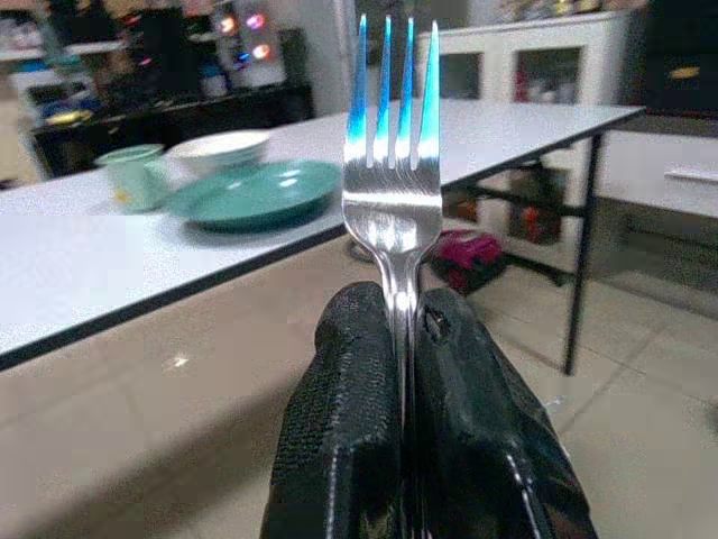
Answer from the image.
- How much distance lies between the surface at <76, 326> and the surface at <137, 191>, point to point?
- around 269 mm
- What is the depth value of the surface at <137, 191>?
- around 591 mm
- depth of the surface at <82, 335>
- around 377 mm
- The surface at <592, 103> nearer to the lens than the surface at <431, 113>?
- no
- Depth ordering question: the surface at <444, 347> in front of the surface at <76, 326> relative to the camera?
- yes
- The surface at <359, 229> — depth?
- around 114 mm
